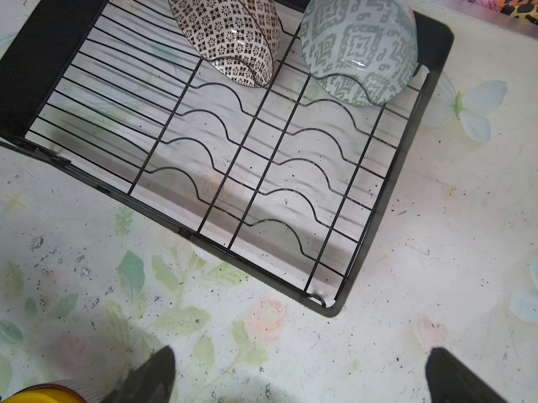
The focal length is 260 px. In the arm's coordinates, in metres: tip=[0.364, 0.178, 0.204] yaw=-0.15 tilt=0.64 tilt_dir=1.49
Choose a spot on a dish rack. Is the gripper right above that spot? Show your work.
Dish rack: pixel (266, 171)
Spot straight below the gripper: (308, 295)
Gap right in the image: about -0.046 m
Gap up in the image: about 0.131 m
Image right, in the arm's axes = (cos(yaw), sin(yaw)) = (cos(-0.15), sin(-0.15)) = (0.989, -0.149)
Image up, in the arm's axes = (-sin(yaw), cos(yaw)) = (0.149, 0.989)
Move = gap right * image right + gap up * image up = -0.046 * (0.989, -0.149) + 0.131 * (0.149, 0.989) = (-0.026, 0.136) m
Goal = tip + move = (0.364, 0.178) + (-0.026, 0.136) = (0.338, 0.314) m
Distance to move = sqrt((-0.026)^2 + 0.136^2) = 0.138 m
Lined up (within 0.02 m)? 0.138 >= 0.02, so no
